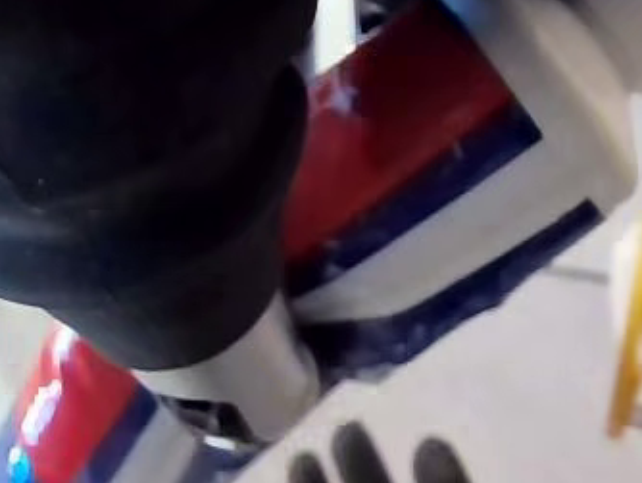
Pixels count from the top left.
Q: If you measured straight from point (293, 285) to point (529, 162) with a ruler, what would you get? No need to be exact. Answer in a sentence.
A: distance from point (293, 285) to point (529, 162) is roughly 40 millimeters
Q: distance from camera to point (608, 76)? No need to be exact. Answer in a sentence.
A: Looking through the camera, point (608, 76) is about 78 millimeters away.
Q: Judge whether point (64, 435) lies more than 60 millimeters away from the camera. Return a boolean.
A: true
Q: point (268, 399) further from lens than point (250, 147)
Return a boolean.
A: true
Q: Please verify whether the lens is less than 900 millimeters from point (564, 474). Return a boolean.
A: true
